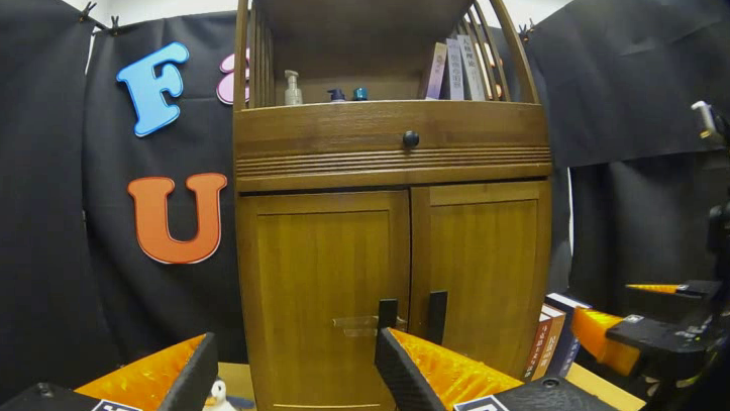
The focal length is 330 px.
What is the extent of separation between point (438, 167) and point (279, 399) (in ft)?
1.746

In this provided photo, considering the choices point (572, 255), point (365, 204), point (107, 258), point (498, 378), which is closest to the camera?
point (498, 378)

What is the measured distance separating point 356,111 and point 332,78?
1.326ft

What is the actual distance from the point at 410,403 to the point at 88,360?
1054mm

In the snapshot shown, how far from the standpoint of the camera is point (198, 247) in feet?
2.707

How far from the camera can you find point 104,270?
0.747 meters

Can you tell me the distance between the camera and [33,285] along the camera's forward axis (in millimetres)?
465

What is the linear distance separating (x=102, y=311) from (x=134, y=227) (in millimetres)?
343

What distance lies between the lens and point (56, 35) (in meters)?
0.483

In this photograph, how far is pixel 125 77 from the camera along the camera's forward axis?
749 millimetres

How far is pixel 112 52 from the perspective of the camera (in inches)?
28.71

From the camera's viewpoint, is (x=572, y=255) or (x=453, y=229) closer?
(x=453, y=229)

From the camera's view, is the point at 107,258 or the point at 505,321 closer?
the point at 505,321

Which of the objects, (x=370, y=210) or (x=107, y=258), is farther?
(x=107, y=258)

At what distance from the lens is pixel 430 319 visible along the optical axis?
492 millimetres

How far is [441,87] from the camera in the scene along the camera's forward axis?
0.699 m

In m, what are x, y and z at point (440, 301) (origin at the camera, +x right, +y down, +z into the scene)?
(0.127, 0.173, 0.493)

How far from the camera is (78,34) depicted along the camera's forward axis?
0.577 meters

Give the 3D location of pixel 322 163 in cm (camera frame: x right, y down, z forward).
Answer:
(-6.1, -7.0, 46.3)

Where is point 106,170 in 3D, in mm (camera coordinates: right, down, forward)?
(-767, -119, 737)

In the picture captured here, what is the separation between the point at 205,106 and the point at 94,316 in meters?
0.828

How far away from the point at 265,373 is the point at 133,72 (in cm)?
103.9

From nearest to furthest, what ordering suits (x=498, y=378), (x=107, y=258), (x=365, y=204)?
(x=498, y=378), (x=365, y=204), (x=107, y=258)
